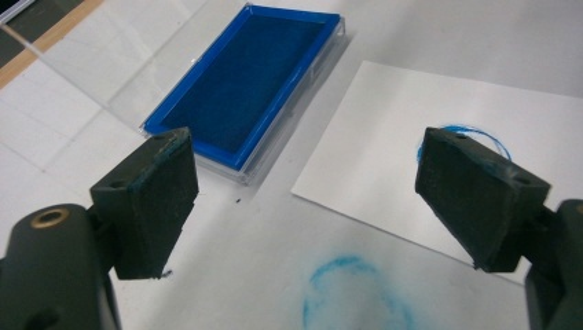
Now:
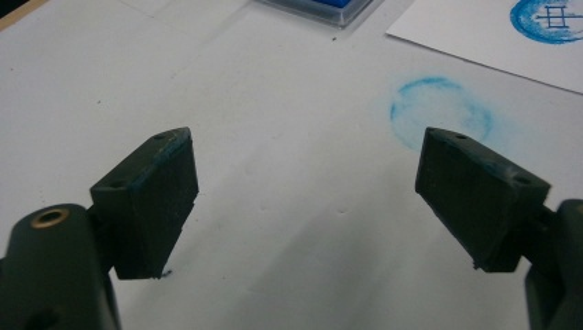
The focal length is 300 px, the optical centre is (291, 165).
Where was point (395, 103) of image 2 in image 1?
[307, 300]
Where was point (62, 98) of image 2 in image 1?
out of view
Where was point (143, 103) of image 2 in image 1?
hidden
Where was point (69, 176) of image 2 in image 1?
out of view
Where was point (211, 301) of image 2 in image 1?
out of view
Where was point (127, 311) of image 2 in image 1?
out of view
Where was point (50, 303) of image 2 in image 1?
on the gripper
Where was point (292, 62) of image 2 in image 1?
[194, 238]
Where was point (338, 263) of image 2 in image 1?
out of view
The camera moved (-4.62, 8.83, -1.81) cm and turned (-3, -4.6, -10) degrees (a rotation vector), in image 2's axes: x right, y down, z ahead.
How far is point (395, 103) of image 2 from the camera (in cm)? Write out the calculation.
Same point in image 1: (307, 300)
Lens distortion: small
Without the rotation = (307, 300) rotated by (3, 4.6, 10) degrees = (309, 285)
Parallax in y = 285 - 103 = 182 px
Pixels from centre = 285 - 165 = 120 px
Depth = (focal length × move down - pixels from centre × move ahead) / parallax = (300 × 8.83 - 120 × (-1.81)) / 182 = (2649 - (-217.2)) / 182 = 2866.2 / 182 = 15.7 cm
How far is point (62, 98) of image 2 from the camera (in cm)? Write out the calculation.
Same point in image 1: out of view, so can't triangulate
Depth by eye ≈ 22.1 cm
